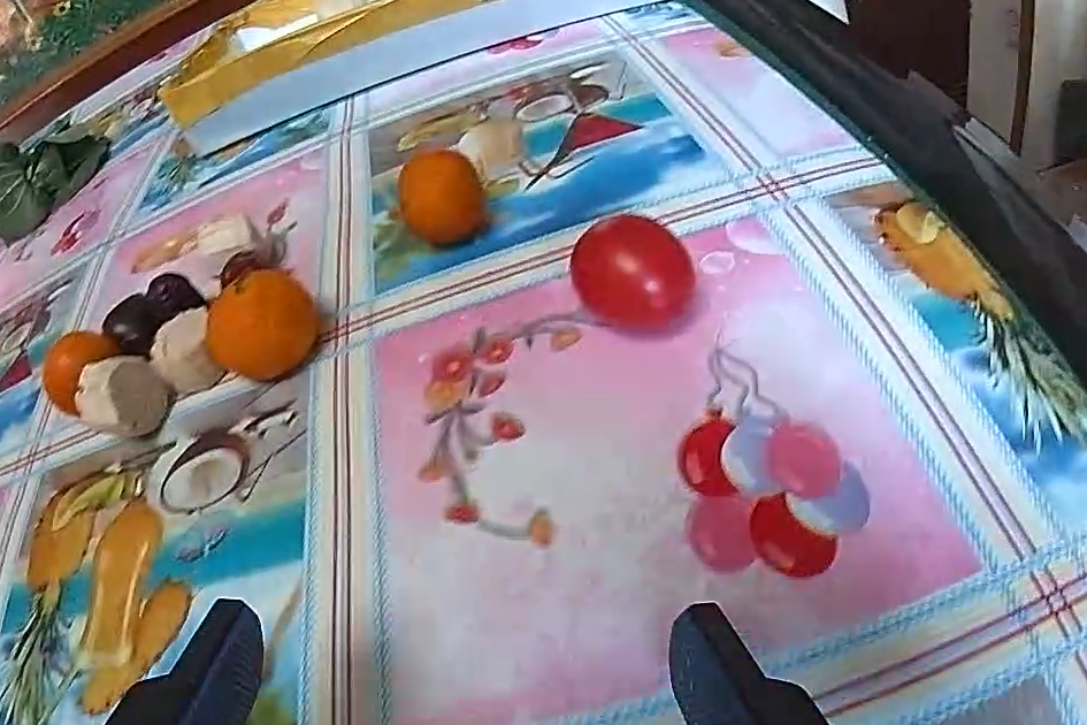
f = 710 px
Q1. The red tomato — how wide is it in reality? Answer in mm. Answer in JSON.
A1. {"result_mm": 32}

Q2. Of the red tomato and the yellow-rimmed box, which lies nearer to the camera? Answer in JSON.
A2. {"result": "red tomato"}

